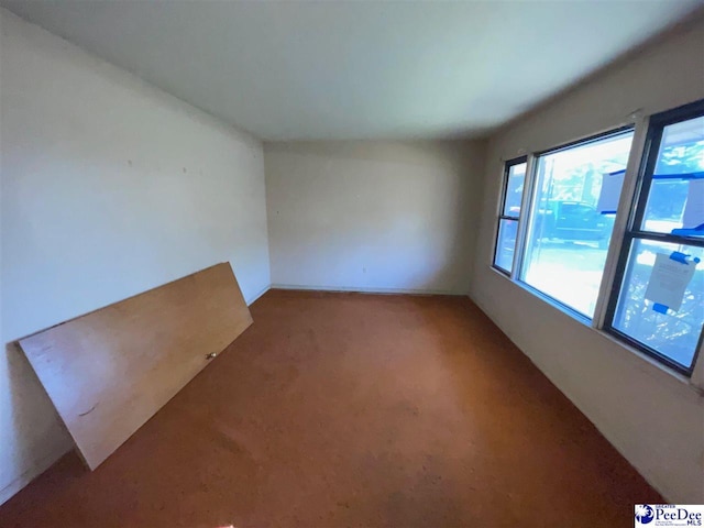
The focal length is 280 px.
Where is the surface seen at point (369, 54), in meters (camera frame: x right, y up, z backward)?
(0.10, 1.26, -1.71)

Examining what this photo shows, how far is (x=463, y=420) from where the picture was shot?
6.72 feet

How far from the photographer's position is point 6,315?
1.43m

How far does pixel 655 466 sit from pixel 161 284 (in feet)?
11.8

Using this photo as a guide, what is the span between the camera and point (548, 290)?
2.74 m

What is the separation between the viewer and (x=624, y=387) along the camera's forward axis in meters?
1.76

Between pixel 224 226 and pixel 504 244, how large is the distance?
3644mm

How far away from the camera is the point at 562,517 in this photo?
1409 millimetres

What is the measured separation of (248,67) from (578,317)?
9.95 feet

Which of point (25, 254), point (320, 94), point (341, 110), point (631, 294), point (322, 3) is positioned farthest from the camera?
point (341, 110)

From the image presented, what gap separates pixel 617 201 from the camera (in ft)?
6.24

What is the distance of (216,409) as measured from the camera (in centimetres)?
214

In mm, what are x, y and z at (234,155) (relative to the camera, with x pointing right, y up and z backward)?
(-1537, 1422, -3723)

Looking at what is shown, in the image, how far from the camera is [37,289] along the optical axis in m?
1.56

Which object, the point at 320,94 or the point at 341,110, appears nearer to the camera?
the point at 320,94

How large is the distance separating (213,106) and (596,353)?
3.84 metres

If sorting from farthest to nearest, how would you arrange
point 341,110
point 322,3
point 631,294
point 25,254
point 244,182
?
point 244,182 → point 341,110 → point 631,294 → point 25,254 → point 322,3

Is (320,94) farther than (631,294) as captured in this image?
Yes

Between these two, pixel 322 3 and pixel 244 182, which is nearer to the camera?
pixel 322 3

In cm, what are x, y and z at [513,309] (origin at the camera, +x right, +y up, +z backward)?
(183, -52, -323)

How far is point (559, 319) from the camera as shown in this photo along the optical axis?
7.84 feet

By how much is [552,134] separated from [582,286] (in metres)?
1.38

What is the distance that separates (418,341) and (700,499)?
2095mm
